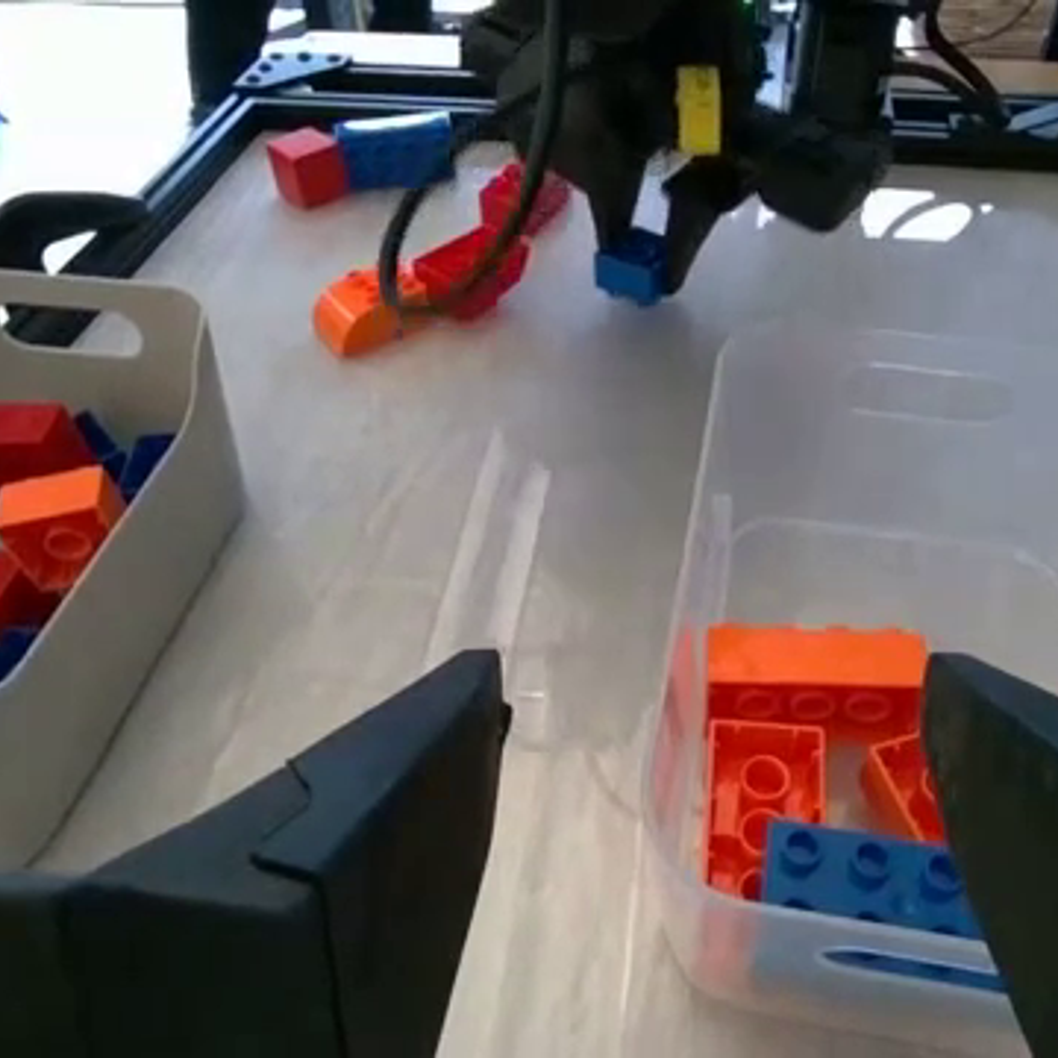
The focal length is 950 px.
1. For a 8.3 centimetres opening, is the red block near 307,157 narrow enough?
yep
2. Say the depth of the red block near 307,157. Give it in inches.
About 20.4 inches from the camera.
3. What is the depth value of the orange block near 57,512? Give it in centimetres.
The orange block near 57,512 sits about 29.6 centimetres away.
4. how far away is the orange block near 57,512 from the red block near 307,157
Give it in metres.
My estimate is 0.300 metres.
